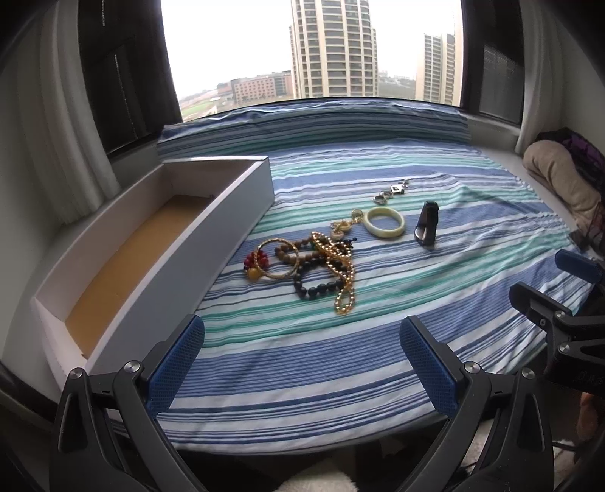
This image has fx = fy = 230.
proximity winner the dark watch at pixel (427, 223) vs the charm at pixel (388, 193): dark watch
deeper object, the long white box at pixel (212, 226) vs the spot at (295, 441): long white box at pixel (212, 226)
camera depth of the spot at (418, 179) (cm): 51
